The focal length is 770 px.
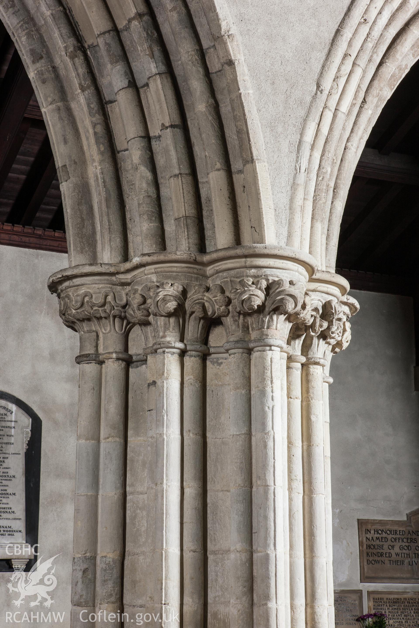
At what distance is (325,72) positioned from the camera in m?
3.28

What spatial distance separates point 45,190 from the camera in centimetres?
671

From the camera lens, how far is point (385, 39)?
3496 mm

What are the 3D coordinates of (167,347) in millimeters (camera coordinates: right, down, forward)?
(-163, 128, 2965)

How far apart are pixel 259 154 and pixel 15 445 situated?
4.21m

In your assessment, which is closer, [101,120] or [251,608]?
[251,608]

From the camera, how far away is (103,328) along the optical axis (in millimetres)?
3139

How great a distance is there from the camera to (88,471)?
2998mm

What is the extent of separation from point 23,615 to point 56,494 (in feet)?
3.17

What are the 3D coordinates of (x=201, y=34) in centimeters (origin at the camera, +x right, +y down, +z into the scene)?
(-3, -113, 313)

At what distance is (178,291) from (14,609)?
13.9ft

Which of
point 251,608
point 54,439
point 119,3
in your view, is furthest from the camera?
point 54,439

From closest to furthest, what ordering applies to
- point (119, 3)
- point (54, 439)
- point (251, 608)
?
point (251, 608)
point (119, 3)
point (54, 439)

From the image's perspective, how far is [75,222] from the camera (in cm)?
328

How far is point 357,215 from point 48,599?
184 inches

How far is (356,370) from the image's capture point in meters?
7.94

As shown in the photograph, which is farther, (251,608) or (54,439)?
(54,439)

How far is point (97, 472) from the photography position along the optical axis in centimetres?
301

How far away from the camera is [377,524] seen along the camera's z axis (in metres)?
7.59

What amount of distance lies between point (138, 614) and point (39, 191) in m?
4.65

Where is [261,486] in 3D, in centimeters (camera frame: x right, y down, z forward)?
(19, 62, 277)

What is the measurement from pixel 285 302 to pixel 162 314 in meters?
0.47

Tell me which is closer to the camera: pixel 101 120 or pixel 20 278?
pixel 101 120
